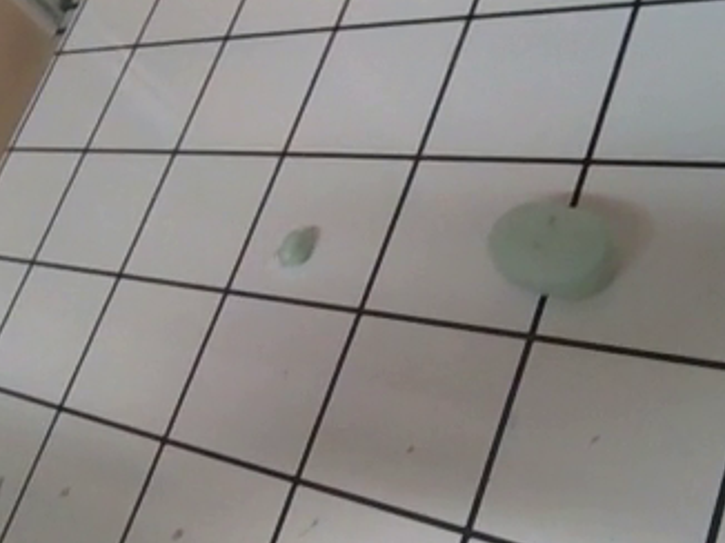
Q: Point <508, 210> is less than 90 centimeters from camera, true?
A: yes
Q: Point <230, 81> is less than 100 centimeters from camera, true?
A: yes
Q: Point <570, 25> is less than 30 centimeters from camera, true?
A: no
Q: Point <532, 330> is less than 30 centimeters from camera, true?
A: no
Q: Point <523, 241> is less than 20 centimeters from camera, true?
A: no
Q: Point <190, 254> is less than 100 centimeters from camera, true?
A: yes
